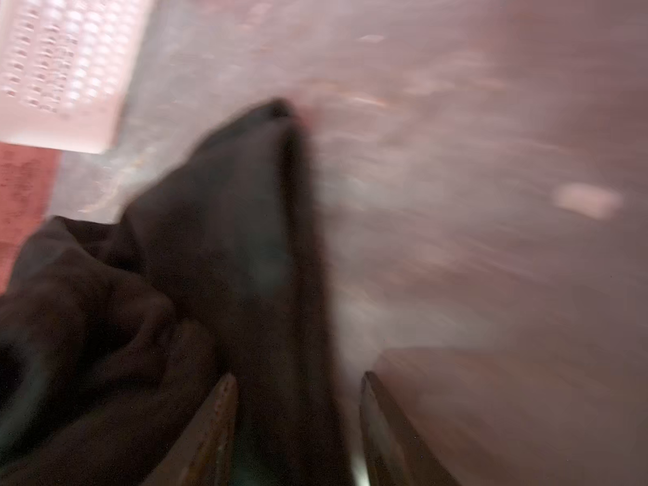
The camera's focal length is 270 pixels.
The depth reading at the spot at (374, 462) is 3.4 inches.
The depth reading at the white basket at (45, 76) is 8.3 inches.
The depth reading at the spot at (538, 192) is 3.4 inches.
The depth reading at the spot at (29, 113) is 8.2 inches.
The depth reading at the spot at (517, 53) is 3.7 inches.
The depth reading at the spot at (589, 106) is 3.2 inches.
